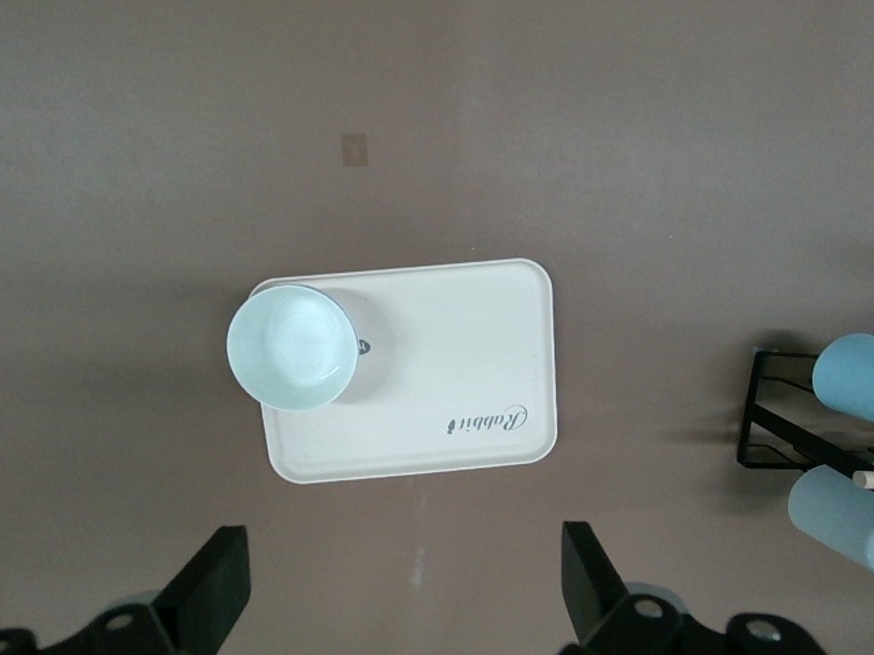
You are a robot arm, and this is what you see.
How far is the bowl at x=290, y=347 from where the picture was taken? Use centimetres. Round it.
It's about 53 cm away.

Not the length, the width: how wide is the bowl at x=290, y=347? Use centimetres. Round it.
I'd say 12 cm.

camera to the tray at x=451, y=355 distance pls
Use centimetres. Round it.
Depth: 55 cm.

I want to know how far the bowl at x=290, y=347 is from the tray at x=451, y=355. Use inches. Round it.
approx 6 in

